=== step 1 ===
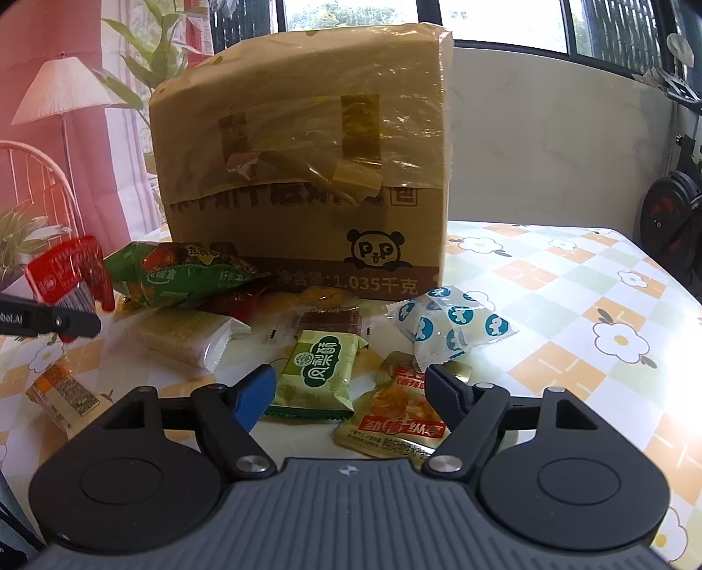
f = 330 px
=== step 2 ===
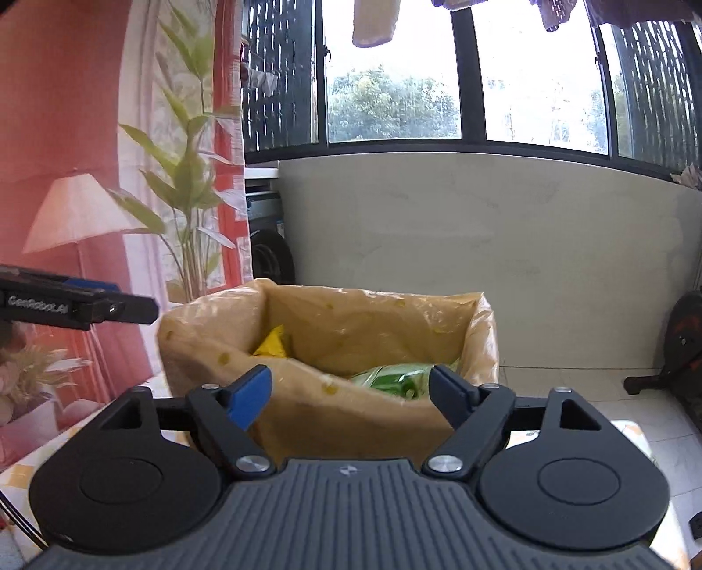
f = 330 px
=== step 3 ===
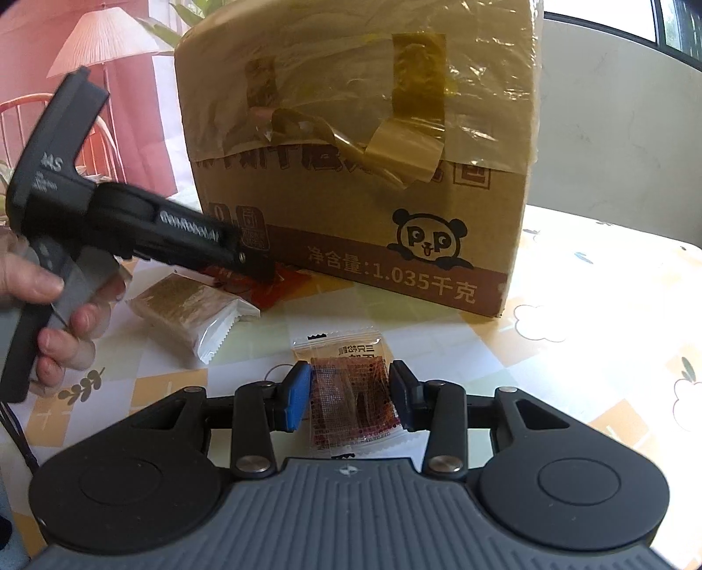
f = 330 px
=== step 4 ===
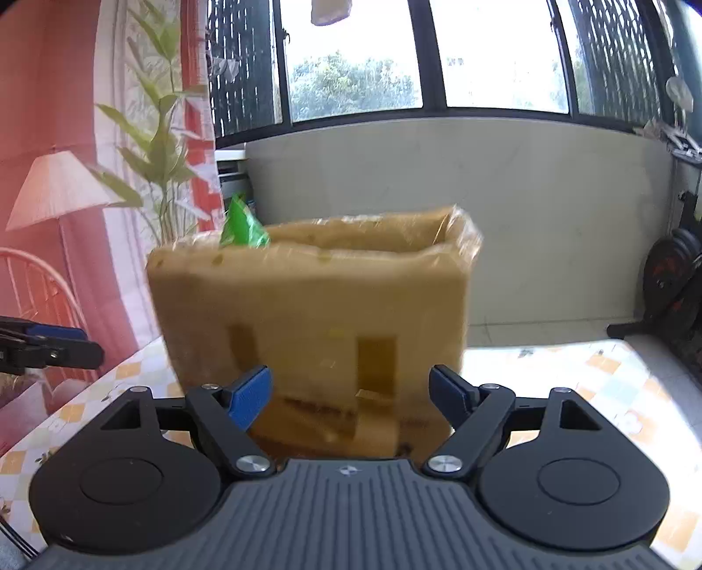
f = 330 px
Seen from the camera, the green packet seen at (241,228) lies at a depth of 0.30 m.
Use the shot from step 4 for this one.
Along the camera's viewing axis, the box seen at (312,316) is 0.22 m out.
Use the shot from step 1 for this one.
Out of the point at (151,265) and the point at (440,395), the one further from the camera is the point at (151,265).
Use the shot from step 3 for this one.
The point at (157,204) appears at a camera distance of 0.13 m.
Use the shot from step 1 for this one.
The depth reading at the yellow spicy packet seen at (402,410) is 0.17 m.
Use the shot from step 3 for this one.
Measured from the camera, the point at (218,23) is 0.17 m away.
